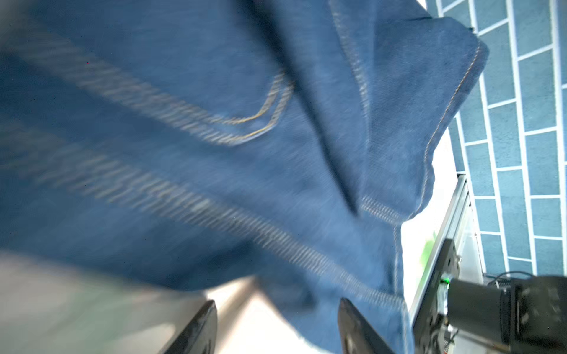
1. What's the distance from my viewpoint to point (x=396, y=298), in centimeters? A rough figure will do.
18 centimeters or so.
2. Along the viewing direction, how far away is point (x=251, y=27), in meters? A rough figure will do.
Looks like 0.09 meters.
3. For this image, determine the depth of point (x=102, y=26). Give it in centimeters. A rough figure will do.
7 centimeters or so.
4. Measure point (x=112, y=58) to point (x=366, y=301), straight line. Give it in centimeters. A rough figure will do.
Close to 20 centimeters.
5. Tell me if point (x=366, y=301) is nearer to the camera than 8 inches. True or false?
true
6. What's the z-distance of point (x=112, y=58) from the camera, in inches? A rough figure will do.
About 3 inches from the camera.
